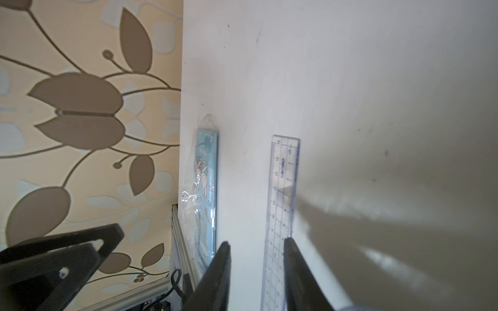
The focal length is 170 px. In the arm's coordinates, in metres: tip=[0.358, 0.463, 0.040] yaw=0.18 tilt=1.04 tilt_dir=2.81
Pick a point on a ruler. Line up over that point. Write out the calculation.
Ruler: at (282, 202)
Going straight down, the gripper lands at: (293, 236)
Error right in the image ≈ -0.011 m
Error up in the image ≈ 0.018 m
Image right, in the arm's axes = (cos(yaw), sin(yaw)) = (cos(0.18), sin(0.18)) = (0.984, 0.179)
Image up, in the arm's axes = (-sin(yaw), cos(yaw)) = (-0.179, 0.984)
Move = error right × image right + error up × image up = -0.011 × (0.984, 0.179) + 0.018 × (-0.179, 0.984) = (-0.014, 0.016) m
Goal = tip + move = (0.358, 0.463) + (-0.014, 0.016) = (0.344, 0.479) m
Length of the move = √((-0.014)² + 0.016²) = 0.021 m
Lined up before the move (within 0.02 m)? 0.021 ≥ 0.02, so no
